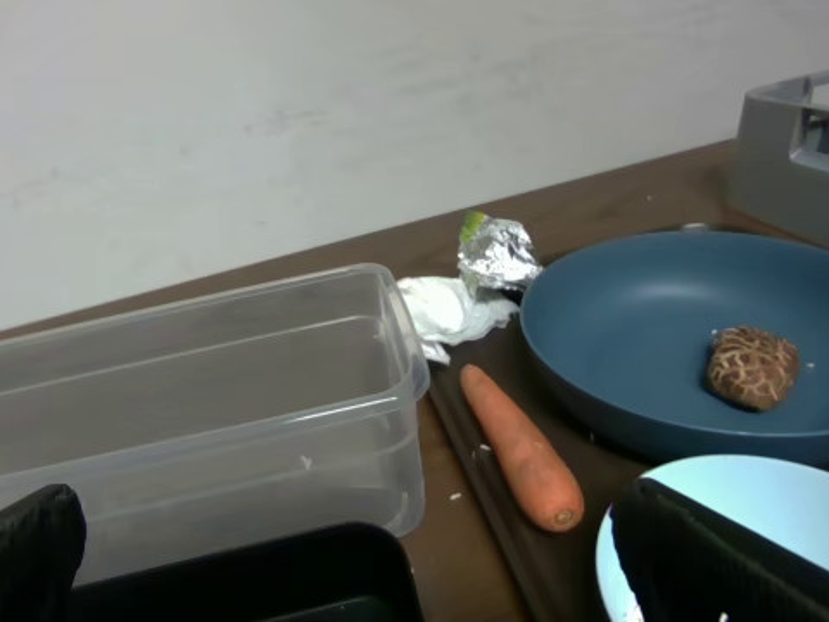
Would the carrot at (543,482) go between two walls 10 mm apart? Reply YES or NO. NO
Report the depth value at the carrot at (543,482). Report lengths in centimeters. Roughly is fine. That's 26 cm.
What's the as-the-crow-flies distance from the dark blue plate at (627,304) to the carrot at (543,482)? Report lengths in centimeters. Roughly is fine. It comes to 19 cm.
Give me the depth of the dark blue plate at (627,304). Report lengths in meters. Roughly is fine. 0.39 m.
